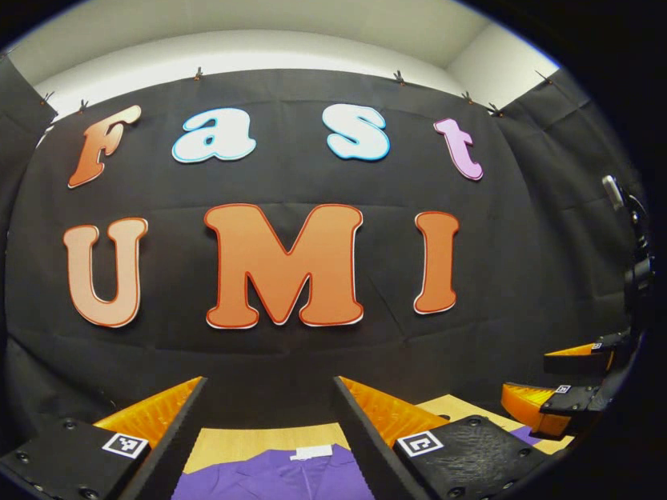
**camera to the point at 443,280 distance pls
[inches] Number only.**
27.3

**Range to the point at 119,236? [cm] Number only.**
49.0

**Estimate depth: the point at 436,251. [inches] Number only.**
27.3

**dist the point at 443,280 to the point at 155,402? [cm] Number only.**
73.4

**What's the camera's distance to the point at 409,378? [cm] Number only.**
70.2

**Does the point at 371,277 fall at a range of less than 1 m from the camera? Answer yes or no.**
yes

